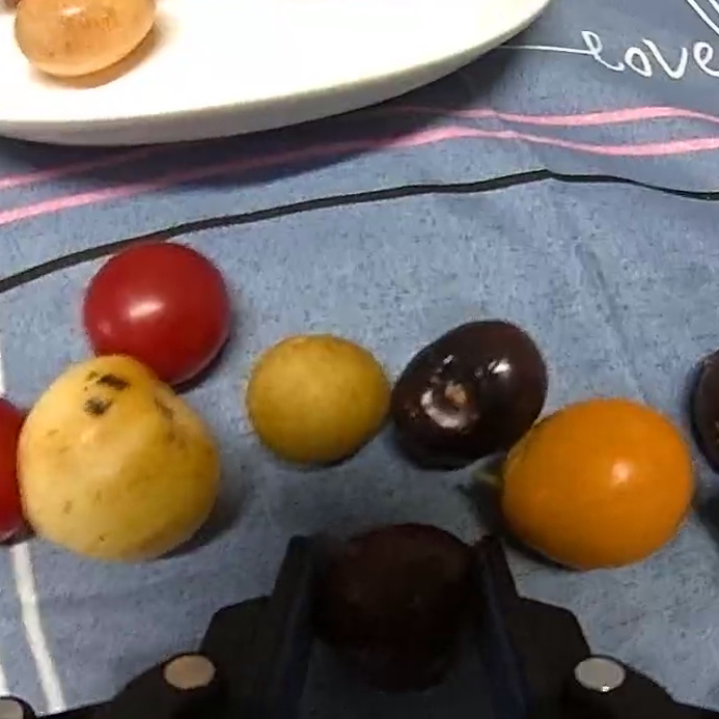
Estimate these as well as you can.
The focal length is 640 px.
Suppose the orange fruit at <596, 480> is rotated so it points at the dark plum. Does it then point right or left in the camera's view?
left

If you trim the photo inward from its left edge, which gets cut off first, the small yellow fruit at <317, 399> or the large yellow fruit at <115, 455>?
the large yellow fruit

If you sort the orange fruit at <596, 480> and the large yellow fruit at <115, 455> by negative x ascending, which is at index 0, the large yellow fruit at <115, 455> or the orange fruit at <596, 480>?
the orange fruit

If objects were handed over in order from the top of the image to the bottom, which of the dark maroon fruit at <393, 604> or the dark plum would be handed over last?
the dark maroon fruit

